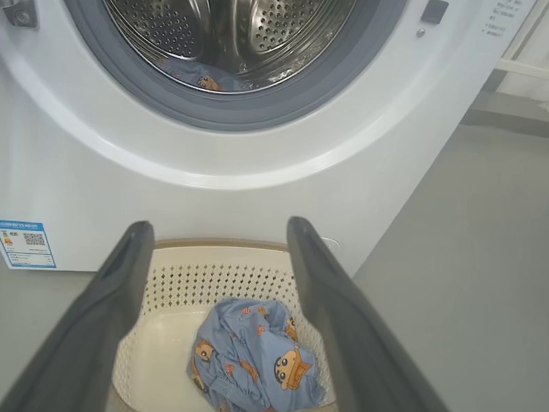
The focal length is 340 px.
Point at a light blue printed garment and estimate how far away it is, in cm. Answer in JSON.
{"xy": [252, 371], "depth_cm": 41.7}
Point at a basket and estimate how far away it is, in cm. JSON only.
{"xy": [200, 273], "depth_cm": 50.4}
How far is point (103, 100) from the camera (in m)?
0.363
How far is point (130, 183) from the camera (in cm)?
42.2
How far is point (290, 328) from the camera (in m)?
0.494
